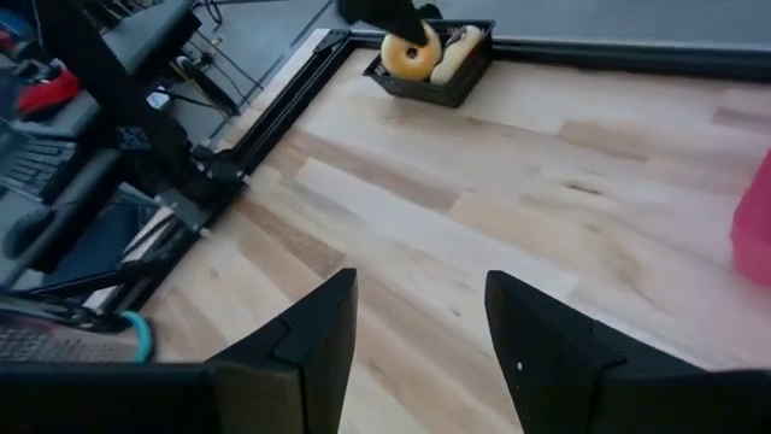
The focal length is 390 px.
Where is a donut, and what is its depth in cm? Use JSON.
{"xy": [407, 59], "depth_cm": 50.1}
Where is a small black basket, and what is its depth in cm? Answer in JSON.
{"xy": [448, 94], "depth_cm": 48.9}
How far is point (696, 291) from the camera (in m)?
0.286
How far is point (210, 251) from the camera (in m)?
0.604
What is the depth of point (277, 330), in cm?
6.9
